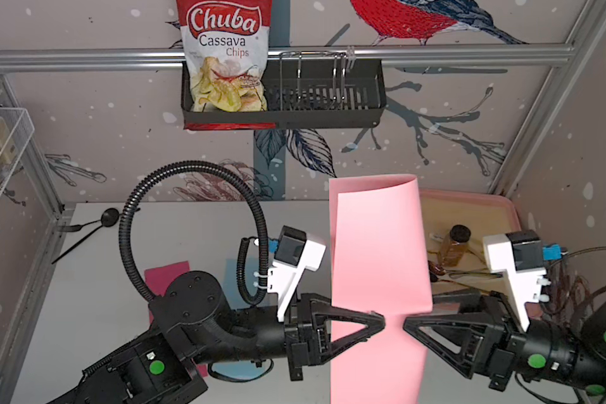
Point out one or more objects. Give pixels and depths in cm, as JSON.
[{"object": "Chuba cassava chips bag", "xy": [224, 29], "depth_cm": 83.3}]
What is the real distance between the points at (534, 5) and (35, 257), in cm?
125.1
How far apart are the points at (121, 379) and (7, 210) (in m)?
0.771
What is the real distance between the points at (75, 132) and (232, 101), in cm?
47.0
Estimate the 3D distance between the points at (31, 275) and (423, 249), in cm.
100.6
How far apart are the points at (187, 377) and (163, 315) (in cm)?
9.0
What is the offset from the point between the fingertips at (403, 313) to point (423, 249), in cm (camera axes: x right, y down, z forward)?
0.9, -6.9, -3.7
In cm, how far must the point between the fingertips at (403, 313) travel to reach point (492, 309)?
8.6
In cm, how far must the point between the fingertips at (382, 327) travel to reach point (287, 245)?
13.8
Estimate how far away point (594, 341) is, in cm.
41.0
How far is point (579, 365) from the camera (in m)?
0.434
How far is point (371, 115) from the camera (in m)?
0.940
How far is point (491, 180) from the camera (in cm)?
123.7
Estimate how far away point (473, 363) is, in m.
0.446
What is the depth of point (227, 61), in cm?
85.2
